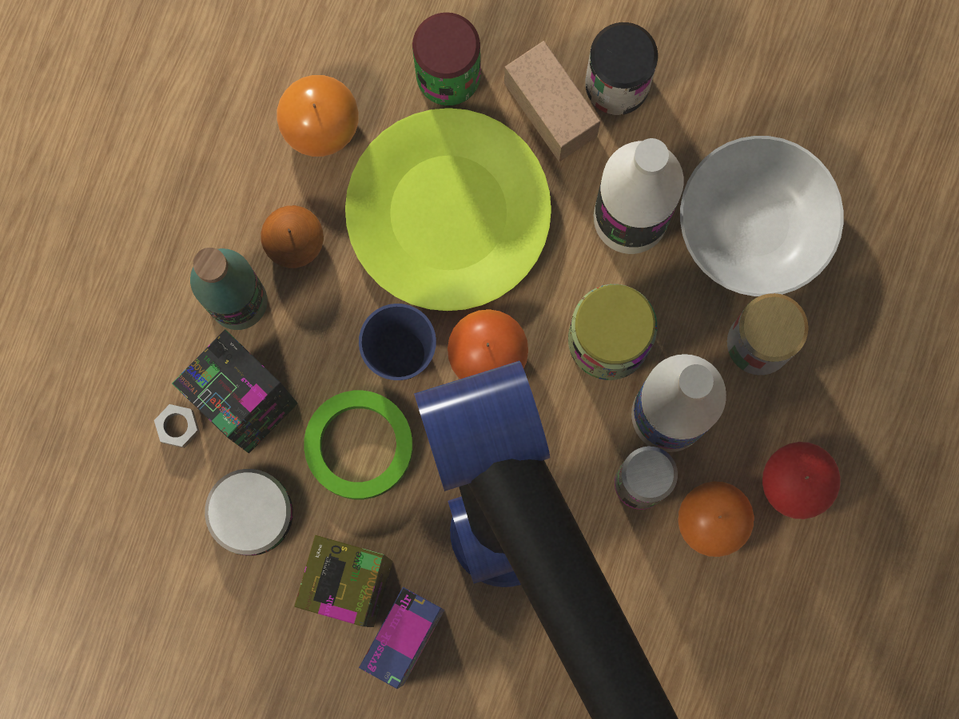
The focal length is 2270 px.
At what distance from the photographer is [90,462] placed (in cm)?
227.3

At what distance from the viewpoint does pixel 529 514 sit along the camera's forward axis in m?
1.801

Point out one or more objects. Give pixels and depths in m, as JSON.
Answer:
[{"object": "nut", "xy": [164, 420], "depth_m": 2.257}]

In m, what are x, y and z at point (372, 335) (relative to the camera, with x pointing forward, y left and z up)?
(2.233, 0.105, 0.024)

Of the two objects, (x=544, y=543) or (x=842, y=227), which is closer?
(x=544, y=543)

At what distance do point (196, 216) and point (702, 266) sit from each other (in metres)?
0.515

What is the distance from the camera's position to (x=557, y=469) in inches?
89.37

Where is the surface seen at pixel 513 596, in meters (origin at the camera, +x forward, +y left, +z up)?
(2.255, -0.034, -0.236)

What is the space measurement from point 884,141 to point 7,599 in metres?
0.997

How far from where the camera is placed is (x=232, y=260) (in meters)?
2.127

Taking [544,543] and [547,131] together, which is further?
[547,131]

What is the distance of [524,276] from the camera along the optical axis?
7.444ft

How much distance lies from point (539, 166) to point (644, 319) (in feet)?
0.714

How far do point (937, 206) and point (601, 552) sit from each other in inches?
19.31

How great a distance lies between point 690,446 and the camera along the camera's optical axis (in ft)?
7.454

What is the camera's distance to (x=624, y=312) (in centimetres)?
216.7

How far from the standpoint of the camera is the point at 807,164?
2.271 meters
